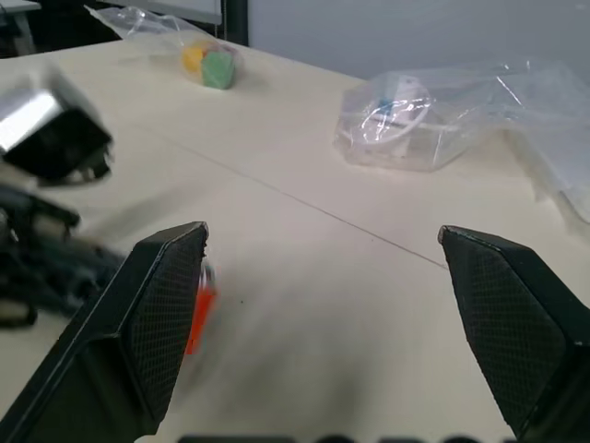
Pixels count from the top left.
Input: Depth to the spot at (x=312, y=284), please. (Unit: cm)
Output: 25.6
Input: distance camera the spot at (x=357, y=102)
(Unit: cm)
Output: 46.4
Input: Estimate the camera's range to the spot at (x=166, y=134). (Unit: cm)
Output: 43.4
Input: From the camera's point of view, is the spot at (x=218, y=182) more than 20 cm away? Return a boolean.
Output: true
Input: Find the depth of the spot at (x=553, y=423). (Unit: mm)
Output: 62
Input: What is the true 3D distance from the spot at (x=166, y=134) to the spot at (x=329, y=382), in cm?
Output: 34.8
